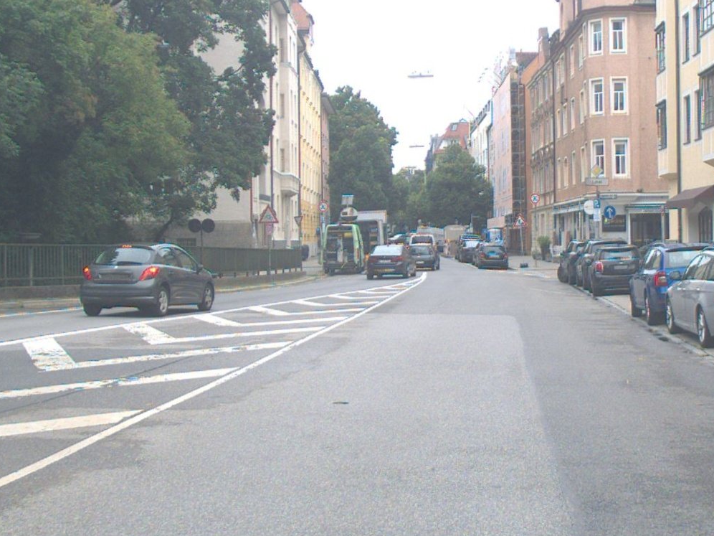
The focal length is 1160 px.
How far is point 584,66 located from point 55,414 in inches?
2361

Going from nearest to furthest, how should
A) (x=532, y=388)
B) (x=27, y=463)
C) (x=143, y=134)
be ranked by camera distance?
(x=27, y=463) < (x=532, y=388) < (x=143, y=134)

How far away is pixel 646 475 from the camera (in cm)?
767

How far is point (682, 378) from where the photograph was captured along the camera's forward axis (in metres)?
12.9

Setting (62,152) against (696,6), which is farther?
(696,6)

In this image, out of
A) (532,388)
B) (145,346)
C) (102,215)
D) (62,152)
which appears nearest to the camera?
(532,388)

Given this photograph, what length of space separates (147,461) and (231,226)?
179 feet

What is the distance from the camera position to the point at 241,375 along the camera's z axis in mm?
13531

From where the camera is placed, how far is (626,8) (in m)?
64.7

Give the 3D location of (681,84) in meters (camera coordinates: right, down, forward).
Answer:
(13.53, -7.28, 47.35)

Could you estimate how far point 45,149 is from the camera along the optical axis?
37.3 metres

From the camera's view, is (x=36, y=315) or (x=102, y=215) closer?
(x=36, y=315)

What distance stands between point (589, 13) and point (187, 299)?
45.9 metres

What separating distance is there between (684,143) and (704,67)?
23.6ft

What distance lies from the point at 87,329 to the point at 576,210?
55.4 metres

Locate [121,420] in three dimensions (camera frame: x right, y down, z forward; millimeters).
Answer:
(-1978, 1224, 9967)

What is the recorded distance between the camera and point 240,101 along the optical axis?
50349 millimetres

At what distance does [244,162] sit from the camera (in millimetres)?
46930

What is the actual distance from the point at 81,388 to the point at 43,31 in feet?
66.9

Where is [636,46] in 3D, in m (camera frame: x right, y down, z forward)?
(15.98, -12.12, 65.19)

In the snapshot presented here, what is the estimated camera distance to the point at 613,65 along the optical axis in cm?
6494

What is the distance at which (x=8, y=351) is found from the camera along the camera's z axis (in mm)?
16817

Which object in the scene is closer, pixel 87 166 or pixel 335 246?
pixel 87 166
